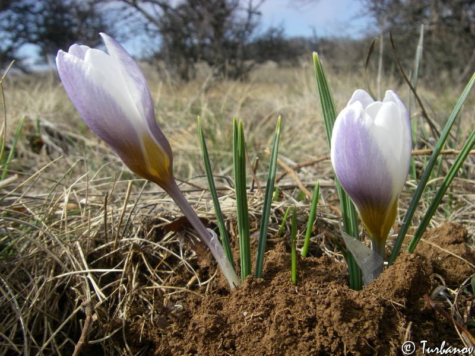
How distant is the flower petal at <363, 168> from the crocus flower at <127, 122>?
Around 6.2 cm.

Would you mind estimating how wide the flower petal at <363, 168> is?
Roughly 1.4 cm.

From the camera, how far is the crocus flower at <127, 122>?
About 14.7 cm.

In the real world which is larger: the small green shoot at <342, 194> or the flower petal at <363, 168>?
In real life, the small green shoot.

